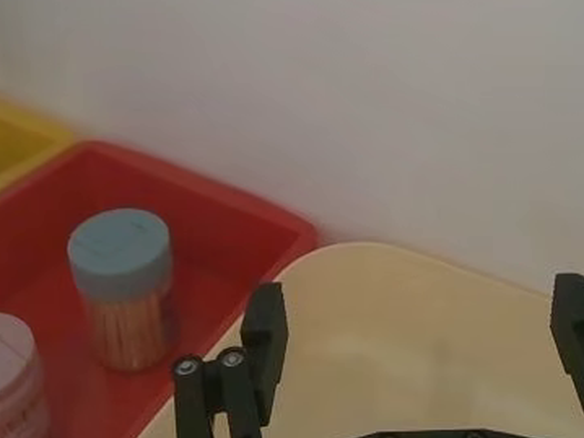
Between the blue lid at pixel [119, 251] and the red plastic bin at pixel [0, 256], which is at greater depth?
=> red plastic bin
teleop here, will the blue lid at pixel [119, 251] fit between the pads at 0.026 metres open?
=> No
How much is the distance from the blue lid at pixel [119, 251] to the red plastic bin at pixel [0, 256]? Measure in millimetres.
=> 104
